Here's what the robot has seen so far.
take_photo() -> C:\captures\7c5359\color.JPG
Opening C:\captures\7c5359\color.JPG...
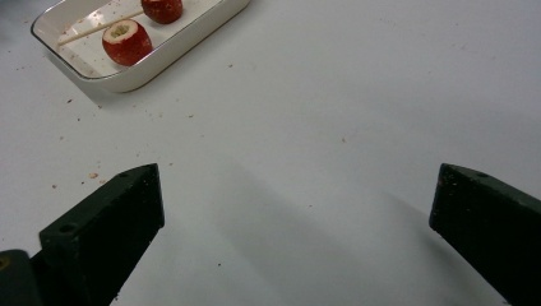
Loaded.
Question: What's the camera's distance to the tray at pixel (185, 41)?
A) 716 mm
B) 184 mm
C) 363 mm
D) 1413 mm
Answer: B

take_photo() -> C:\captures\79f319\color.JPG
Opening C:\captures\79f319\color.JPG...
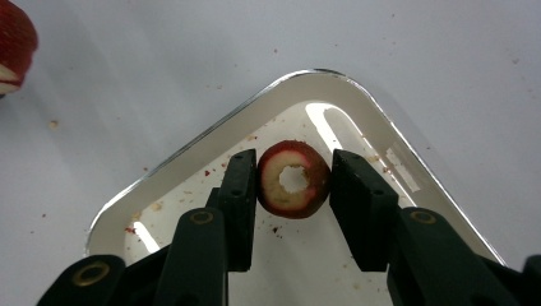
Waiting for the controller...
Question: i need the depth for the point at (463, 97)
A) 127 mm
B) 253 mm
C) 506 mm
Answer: A

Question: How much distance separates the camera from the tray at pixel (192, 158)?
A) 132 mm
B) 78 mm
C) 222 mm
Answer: A

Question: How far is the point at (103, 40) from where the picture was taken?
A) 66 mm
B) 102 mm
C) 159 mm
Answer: C

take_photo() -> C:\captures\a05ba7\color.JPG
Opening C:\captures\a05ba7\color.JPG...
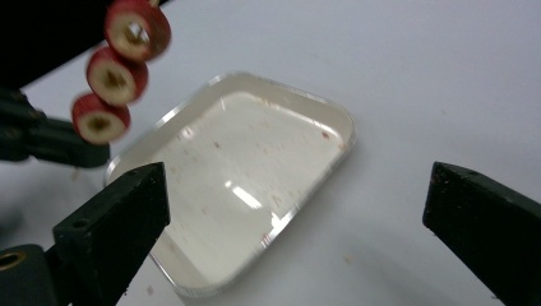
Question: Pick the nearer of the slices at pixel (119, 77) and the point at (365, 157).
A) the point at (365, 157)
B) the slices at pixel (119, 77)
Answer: B

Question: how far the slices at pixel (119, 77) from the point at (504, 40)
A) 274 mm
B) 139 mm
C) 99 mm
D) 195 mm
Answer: A

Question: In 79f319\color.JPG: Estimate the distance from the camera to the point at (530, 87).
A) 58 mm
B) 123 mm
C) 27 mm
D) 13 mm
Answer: B

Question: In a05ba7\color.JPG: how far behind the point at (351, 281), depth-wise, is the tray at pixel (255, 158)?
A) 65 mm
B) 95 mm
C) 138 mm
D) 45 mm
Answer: A

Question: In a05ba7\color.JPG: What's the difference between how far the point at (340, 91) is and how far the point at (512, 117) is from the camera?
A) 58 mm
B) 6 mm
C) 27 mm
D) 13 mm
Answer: A

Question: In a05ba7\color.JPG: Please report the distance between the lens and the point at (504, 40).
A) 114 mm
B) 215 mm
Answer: B

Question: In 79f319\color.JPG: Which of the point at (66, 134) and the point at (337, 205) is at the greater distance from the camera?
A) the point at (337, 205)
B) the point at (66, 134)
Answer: B

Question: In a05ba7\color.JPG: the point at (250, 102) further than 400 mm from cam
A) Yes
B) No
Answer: B

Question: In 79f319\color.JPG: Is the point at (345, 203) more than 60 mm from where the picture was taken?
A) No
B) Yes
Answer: B

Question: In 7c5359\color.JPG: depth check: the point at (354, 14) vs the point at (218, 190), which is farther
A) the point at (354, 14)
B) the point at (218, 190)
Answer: A

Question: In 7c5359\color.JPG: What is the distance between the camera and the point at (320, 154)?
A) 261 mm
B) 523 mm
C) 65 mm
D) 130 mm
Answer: D

